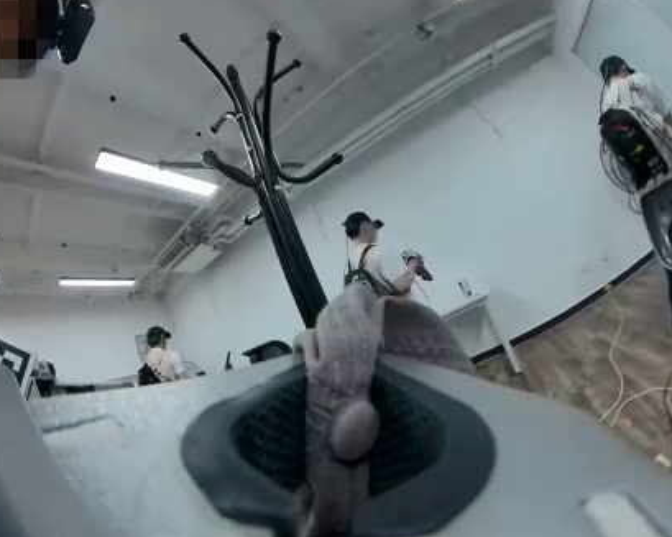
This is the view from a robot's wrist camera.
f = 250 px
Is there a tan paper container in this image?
no
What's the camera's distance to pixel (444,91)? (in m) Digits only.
2.15
